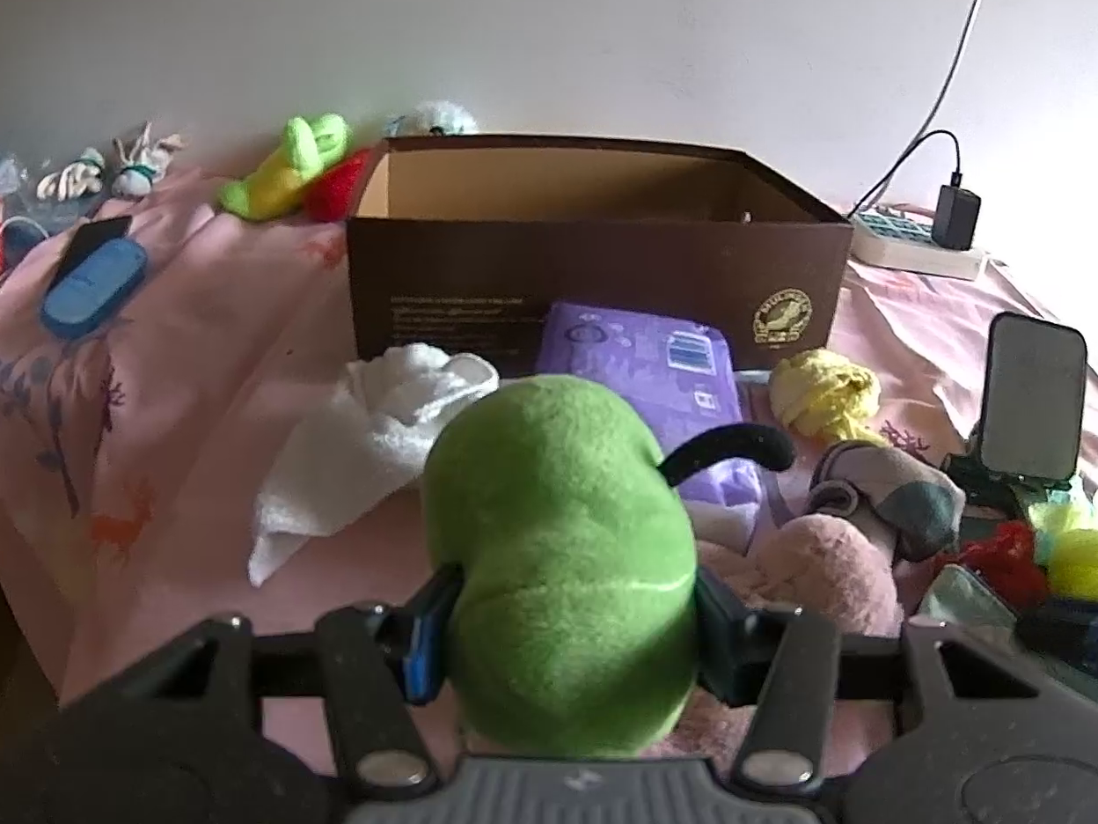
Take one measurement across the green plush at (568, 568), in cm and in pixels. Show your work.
True span ≈ 4.4 cm
Endpoints: (462, 584), (695, 549)
Apparent span = √((695 − 462)² + (584 − 549)²) = 236 px
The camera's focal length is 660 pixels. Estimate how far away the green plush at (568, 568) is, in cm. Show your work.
Distance = focal length × true span / apparent span = 660 × 4.4 / 236 = 12.3 cm
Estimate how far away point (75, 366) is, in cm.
40.2
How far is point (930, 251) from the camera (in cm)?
63.0
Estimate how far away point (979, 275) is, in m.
0.646
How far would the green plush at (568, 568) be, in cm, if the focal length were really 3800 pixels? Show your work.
Distance = focal length × true span / apparent span = 3800 × 4.4 / 236 = 70.8 cm
